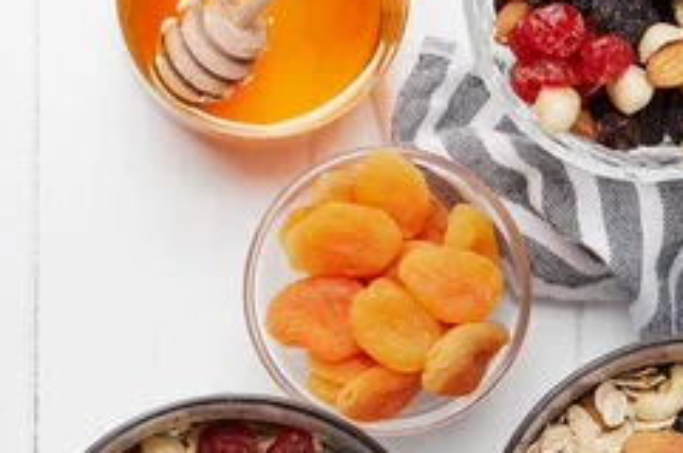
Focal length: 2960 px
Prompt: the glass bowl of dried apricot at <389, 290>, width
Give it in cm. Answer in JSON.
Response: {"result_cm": 9.2}

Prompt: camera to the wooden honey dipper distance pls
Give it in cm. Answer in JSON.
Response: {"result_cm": 93.2}

